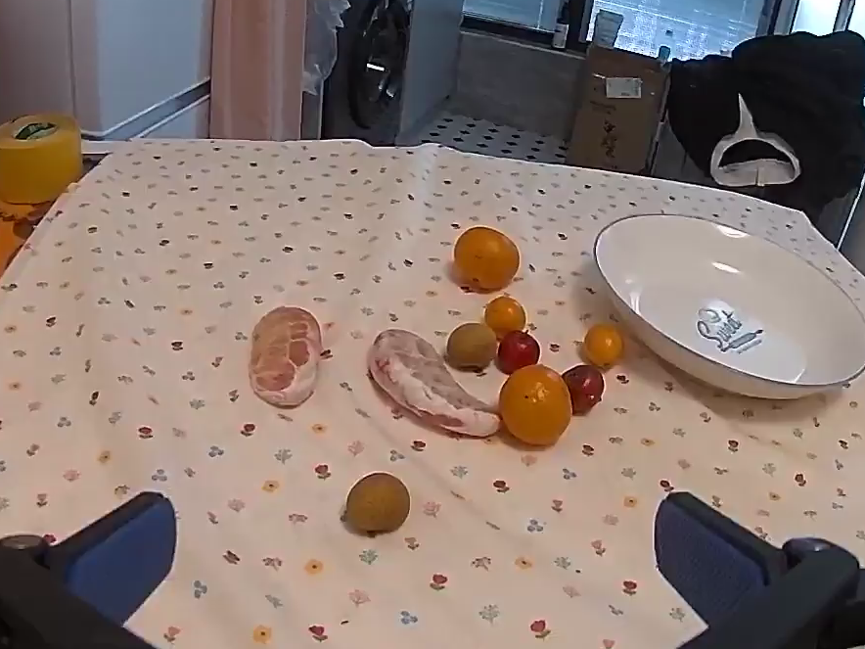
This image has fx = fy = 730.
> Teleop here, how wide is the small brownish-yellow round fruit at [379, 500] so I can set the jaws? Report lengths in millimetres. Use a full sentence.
The width across the small brownish-yellow round fruit at [379, 500] works out to 28 millimetres.
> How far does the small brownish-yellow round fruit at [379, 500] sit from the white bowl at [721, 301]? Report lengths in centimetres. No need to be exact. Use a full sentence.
Between the white bowl at [721, 301] and the small brownish-yellow round fruit at [379, 500], the distance is 33 centimetres.
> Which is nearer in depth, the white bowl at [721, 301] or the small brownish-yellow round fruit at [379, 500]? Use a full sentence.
Of the two, the white bowl at [721, 301] and the small brownish-yellow round fruit at [379, 500], the one nearest the camera is the small brownish-yellow round fruit.
